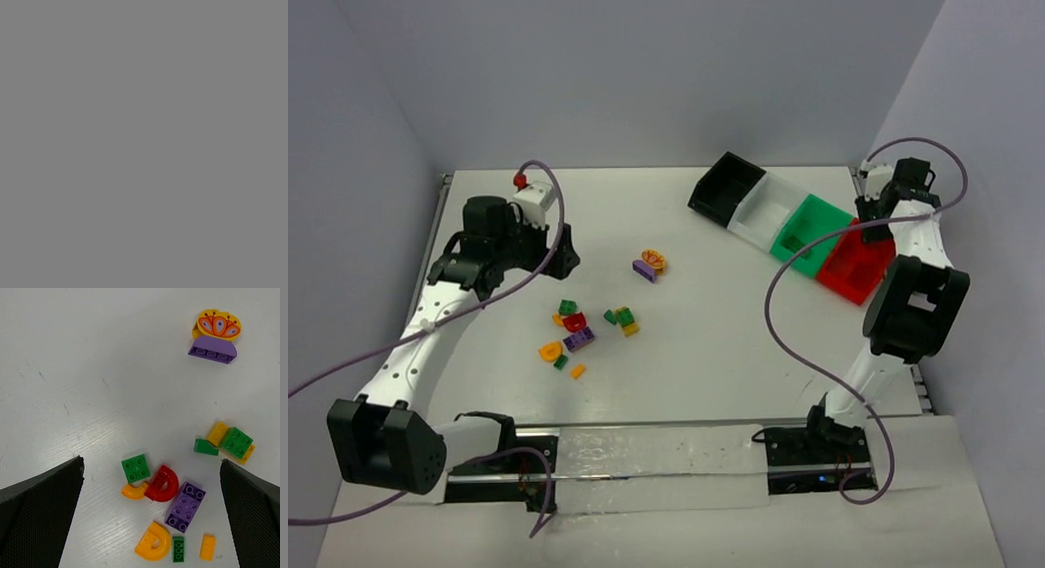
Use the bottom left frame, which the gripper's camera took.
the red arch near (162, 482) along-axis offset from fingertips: 0.074 m
